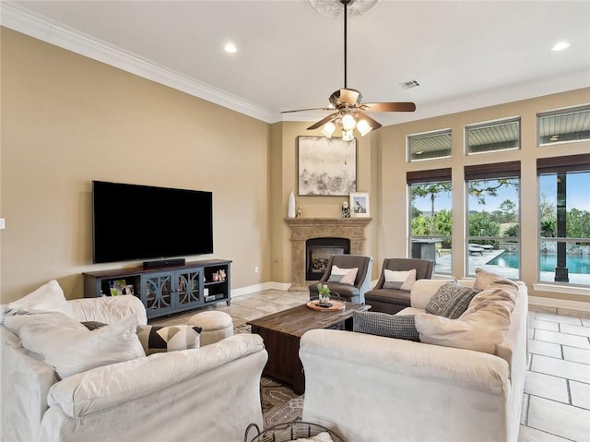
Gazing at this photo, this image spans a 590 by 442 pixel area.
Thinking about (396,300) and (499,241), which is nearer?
(396,300)

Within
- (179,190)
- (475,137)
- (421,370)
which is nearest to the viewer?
(421,370)

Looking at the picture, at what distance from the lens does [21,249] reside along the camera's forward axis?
352cm

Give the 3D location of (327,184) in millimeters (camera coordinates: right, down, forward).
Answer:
(672, -757, 6598)

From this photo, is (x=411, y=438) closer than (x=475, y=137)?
Yes

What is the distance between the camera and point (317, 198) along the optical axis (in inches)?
261

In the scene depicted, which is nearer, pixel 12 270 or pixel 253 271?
pixel 12 270

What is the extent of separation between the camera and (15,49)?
3.50 meters

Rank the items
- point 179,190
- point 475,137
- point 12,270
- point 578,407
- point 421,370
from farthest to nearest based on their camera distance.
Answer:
point 475,137 > point 179,190 > point 12,270 > point 578,407 > point 421,370

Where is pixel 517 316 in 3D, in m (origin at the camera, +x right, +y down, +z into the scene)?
(1.45, 0.63, 2.10)

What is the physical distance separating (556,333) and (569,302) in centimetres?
145

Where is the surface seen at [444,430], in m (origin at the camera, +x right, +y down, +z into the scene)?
(0.65, 0.91, 1.40)

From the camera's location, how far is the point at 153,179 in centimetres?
477

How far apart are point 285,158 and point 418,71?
2.87 m

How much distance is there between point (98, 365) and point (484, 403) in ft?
5.31

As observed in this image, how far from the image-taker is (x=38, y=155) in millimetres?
3650

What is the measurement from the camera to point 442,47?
4133 mm

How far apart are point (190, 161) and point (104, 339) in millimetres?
4234

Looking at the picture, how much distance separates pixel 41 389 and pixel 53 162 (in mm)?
3370

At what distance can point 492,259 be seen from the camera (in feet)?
18.7

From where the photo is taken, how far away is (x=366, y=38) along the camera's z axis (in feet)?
12.8

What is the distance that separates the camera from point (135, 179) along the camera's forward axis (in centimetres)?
455

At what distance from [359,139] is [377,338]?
5568 millimetres
